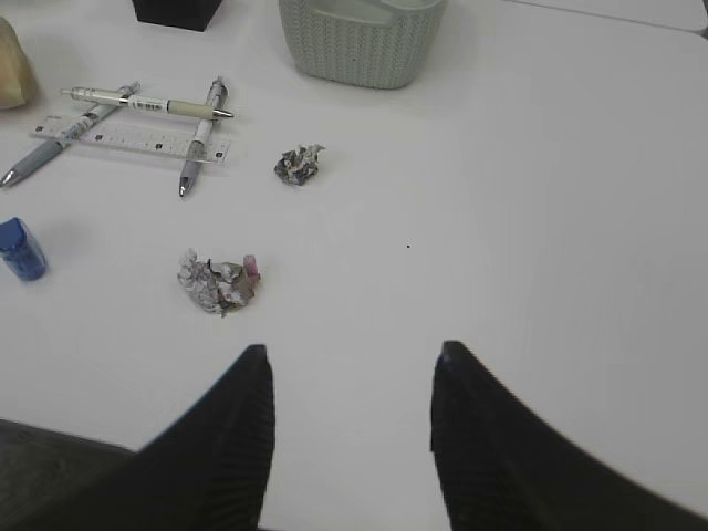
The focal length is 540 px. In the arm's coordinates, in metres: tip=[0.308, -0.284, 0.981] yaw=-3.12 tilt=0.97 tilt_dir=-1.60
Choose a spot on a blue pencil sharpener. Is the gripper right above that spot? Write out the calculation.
Blue pencil sharpener: pixel (20, 251)
Spot straight below the gripper: (314, 491)
Gap right in the picture ≈ -0.194 m
Gap up in the picture ≈ 0.143 m
Picture right, in the arm's axes = (cos(yaw), sin(yaw)) = (cos(-3.12), sin(-3.12)) = (-1.000, -0.022)
Picture up, in the arm's axes = (-sin(yaw), cos(yaw)) = (0.022, -1.000)
Move = gap right * picture right + gap up * picture up = -0.194 * (-1.000, -0.022) + 0.143 * (0.022, -1.000) = (0.197, -0.139) m
Target = tip + move = (0.308, -0.284) + (0.197, -0.139) = (0.505, -0.423) m
Length of the move = sqrt(0.197^2 + (-0.139)^2) = 0.241 m
Lined up (within 0.02 m)? 0.241 >= 0.02, so no
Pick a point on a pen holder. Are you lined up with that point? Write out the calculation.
Pen holder: pixel (365, 43)
Spot straight below the gripper: (314, 491)
Gap right in the picture ≈ 0.036 m
Gap up in the picture ≈ 0.356 m
Picture right, in the arm's axes = (cos(yaw), sin(yaw)) = (cos(-3.12), sin(-3.12)) = (-1.000, -0.022)
Picture up, in the arm's axes = (-sin(yaw), cos(yaw)) = (0.022, -1.000)
Move = gap right * picture right + gap up * picture up = 0.036 * (-1.000, -0.022) + 0.356 * (0.022, -1.000) = (-0.028, -0.357) m
Target = tip + move = (0.308, -0.284) + (-0.028, -0.357) = (0.280, -0.641) m
Length of the move = sqrt((-0.028)^2 + (-0.357)^2) = 0.358 m
Lined up (within 0.02 m)? 0.358 >= 0.02, so no
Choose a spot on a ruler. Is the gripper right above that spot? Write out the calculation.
Ruler: pixel (108, 135)
Spot straight below the gripper: (314, 491)
Gap right in the picture ≈ -0.173 m
Gap up in the picture ≈ 0.271 m
Picture right, in the arm's axes = (cos(yaw), sin(yaw)) = (cos(-3.12), sin(-3.12)) = (-1.000, -0.022)
Picture up, in the arm's axes = (-sin(yaw), cos(yaw)) = (0.022, -1.000)
Move = gap right * picture right + gap up * picture up = -0.173 * (-1.000, -0.022) + 0.271 * (0.022, -1.000) = (0.179, -0.267) m
Target = tip + move = (0.308, -0.284) + (0.179, -0.267) = (0.487, -0.551) m
Length of the move = sqrt(0.179^2 + (-0.267)^2) = 0.321 m
Lined up (within 0.02 m)? 0.321 >= 0.02, so no
